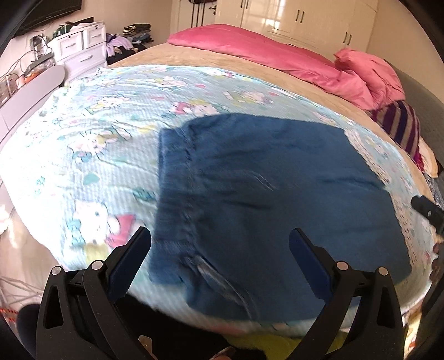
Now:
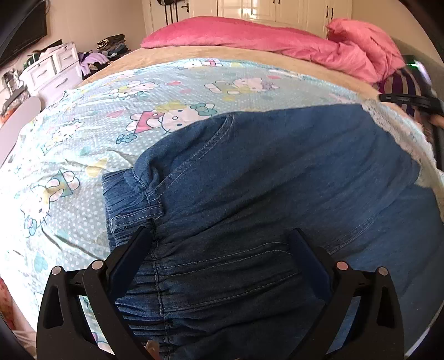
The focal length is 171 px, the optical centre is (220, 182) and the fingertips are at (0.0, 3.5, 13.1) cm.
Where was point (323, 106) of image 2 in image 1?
[301, 121]
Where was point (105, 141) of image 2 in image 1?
[152, 114]
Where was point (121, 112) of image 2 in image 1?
[163, 98]
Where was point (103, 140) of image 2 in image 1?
[150, 113]
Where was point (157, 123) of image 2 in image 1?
[190, 111]
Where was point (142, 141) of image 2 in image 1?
[181, 119]
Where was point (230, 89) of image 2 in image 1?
[239, 98]
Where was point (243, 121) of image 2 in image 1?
[242, 118]
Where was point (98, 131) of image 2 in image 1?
[144, 106]
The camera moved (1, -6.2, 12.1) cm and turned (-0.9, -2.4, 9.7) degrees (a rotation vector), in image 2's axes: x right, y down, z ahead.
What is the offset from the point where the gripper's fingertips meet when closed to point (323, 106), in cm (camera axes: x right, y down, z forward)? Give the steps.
Match in image 1: (301, 121)
Lens distortion: too large to triangulate
Depth by eye ≈ 22.4 cm
Right of the camera ≈ 17.1 cm
Down from the camera ≈ -12.6 cm
Offset = (right, down, depth) - fingertips = (17.1, -12.6, 22.4) - (0.0, 3.5, 13.1) = (17.1, -16.1, 9.3) cm
Between the fingers? no
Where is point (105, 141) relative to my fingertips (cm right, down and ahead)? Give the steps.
Match in image 1: (152, 114)
Lens distortion: too large to triangulate
Depth by eye ≈ 18.6 cm
Right of the camera ≈ -15.5 cm
Down from the camera ≈ -5.5 cm
Offset = (right, down, depth) - fingertips = (-15.5, -5.5, 18.6) - (0.0, 3.5, 13.1) = (-15.5, -9.0, 5.5) cm
Between the fingers? no
